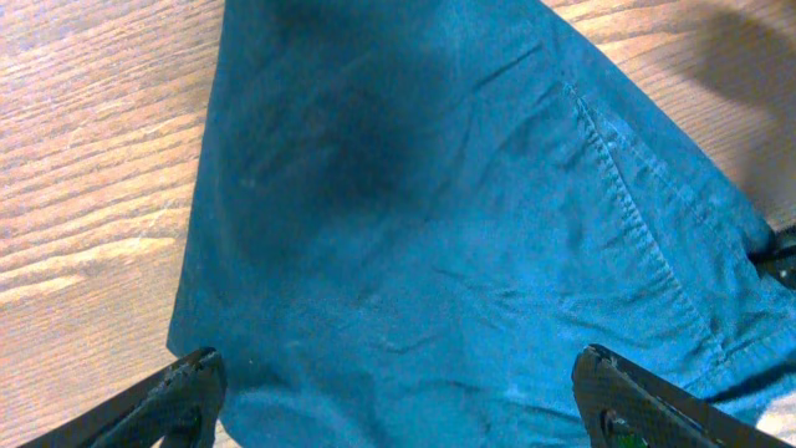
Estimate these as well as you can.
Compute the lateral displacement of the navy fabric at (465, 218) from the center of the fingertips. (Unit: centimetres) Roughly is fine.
right: 4 cm
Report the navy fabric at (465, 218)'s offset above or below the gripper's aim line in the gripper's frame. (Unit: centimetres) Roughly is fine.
down: 3 cm
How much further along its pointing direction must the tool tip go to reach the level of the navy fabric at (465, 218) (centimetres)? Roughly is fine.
15 cm
